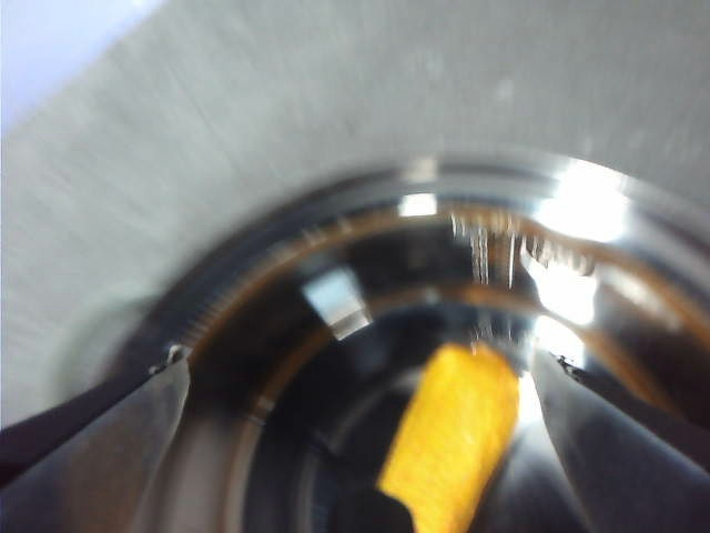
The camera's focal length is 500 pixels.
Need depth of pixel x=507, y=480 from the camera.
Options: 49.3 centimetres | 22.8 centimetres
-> 22.8 centimetres
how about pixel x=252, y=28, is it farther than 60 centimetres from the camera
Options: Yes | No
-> No
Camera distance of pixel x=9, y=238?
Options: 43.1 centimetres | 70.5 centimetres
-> 43.1 centimetres
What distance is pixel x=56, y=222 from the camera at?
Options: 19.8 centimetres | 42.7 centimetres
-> 42.7 centimetres
